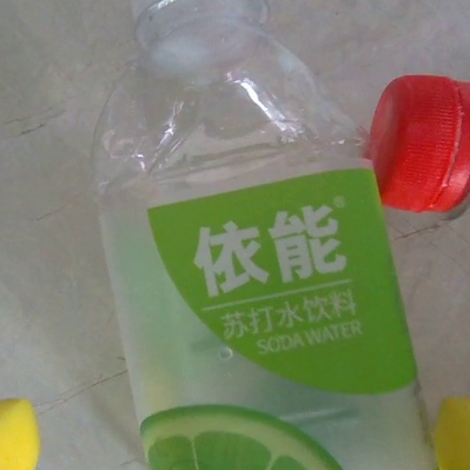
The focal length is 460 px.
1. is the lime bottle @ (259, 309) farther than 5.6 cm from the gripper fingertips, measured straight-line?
no
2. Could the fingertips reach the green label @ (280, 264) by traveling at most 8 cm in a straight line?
yes
